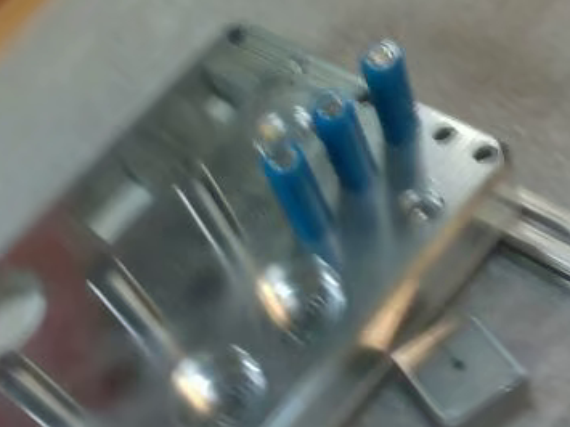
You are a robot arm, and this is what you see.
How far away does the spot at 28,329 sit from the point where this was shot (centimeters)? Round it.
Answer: 46 cm
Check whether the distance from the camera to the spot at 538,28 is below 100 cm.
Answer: yes
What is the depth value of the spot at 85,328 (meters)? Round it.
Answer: 0.44 m
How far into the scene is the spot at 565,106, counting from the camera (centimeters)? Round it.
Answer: 50 cm
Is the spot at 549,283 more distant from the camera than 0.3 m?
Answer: yes
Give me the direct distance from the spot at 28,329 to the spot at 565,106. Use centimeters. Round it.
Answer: 29 cm
